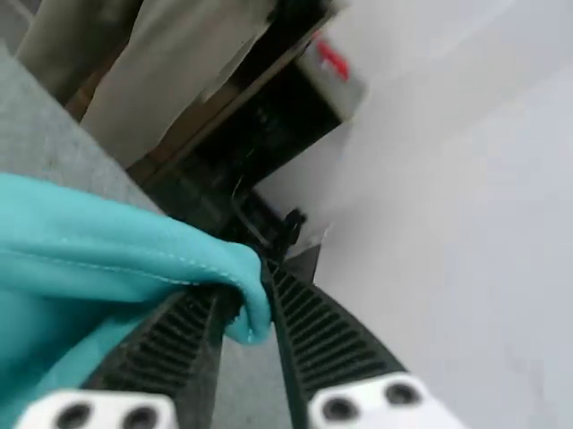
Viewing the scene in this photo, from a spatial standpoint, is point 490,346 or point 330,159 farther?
point 330,159

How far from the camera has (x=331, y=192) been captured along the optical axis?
117.7 cm

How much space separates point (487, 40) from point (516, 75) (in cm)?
20.2

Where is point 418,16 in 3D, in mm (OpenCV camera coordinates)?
(391, -550, 1164)

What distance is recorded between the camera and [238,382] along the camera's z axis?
494 mm

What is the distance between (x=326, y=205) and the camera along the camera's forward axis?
115.8 centimetres

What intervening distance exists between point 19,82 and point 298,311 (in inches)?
20.40

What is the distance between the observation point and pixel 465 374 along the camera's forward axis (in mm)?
567

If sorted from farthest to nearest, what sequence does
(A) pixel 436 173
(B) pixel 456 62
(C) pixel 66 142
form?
(B) pixel 456 62, (A) pixel 436 173, (C) pixel 66 142

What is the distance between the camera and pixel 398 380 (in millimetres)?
80

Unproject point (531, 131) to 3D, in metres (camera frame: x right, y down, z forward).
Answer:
(0.460, -0.143, 0.751)

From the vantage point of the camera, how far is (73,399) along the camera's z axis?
0.07 metres

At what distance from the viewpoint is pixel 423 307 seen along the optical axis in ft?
2.29

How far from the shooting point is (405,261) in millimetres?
797

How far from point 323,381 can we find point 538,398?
529 millimetres

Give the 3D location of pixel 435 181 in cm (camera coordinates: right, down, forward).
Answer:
(32.9, -5.8, 86.9)

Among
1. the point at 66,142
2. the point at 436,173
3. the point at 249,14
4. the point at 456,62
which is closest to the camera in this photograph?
the point at 66,142

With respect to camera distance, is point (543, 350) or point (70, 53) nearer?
point (543, 350)

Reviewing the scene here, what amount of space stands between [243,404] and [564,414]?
14.27 inches

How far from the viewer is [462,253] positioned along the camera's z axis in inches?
27.69

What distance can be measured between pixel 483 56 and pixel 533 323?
71.1 cm

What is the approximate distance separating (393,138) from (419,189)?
24.4cm
